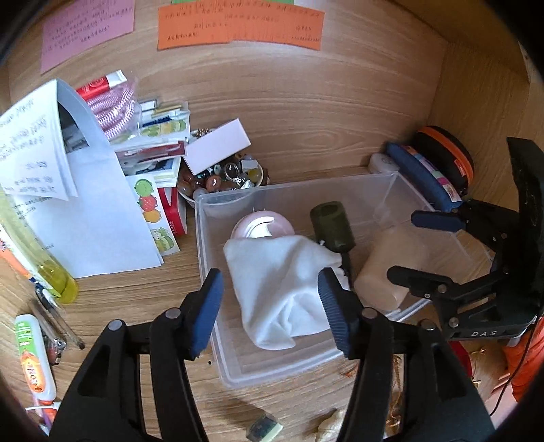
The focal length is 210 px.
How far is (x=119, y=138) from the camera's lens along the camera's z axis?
0.134 m

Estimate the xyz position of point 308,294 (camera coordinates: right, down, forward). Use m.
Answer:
(0.026, 0.053, 0.141)

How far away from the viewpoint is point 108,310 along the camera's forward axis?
16.2 centimetres

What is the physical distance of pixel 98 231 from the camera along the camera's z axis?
15.3 cm

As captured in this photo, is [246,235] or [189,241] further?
[189,241]

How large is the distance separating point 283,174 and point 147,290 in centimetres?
26.7

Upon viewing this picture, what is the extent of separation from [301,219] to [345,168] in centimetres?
20.3

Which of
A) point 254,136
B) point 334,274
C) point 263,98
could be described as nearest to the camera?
point 334,274

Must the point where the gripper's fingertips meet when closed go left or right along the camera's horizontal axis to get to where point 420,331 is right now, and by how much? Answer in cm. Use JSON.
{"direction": "right", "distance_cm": 6.1}

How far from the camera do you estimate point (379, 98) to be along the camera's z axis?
11.40 inches

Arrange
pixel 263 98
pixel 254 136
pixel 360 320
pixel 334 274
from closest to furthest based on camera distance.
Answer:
pixel 360 320
pixel 334 274
pixel 263 98
pixel 254 136

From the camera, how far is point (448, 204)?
0.255 meters

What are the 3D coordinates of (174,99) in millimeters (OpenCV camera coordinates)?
(-120, -149, 206)

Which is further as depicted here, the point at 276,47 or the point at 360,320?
the point at 276,47

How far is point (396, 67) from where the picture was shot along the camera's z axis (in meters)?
0.244

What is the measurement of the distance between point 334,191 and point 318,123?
0.140 metres

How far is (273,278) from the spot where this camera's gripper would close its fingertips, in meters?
0.019

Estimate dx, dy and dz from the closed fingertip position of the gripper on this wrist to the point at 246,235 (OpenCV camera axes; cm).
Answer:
(-2.1, -2.2, 4.3)

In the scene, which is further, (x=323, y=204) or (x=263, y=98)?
(x=263, y=98)

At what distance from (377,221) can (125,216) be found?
31.5 cm

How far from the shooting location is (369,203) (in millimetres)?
268

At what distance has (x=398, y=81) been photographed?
0.267 metres

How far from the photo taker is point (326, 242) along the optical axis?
201 mm

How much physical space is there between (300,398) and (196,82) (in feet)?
1.143

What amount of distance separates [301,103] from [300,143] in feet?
0.223

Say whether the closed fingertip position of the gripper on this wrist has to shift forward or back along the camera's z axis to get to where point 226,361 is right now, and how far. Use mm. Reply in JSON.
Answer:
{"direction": "back", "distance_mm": 34}

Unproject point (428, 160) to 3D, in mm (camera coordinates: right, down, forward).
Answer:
(310, -118, 317)
